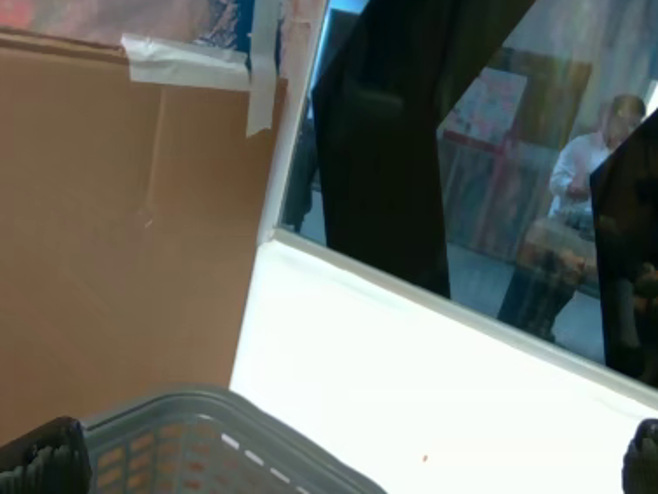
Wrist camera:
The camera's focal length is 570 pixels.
By my estimate, the spot at pixel 84,297 is 635 mm from the camera.
The scene depth at the spot at pixel 648,13 is 602 mm.
Between the spot at pixel 84,297 and the spot at pixel 145,344, the distance is 132 mm.
Of the spot at pixel 322,196 and the spot at pixel 445,329, nearest the camera position is the spot at pixel 445,329.
The z-distance from the camera to the spot at pixel 145,344 is 742 mm.
Relative to the camera, the spot at pixel 198,346 sits at a depth of 835 mm.
The scene depth at the spot at pixel 308,61 is 812 mm.
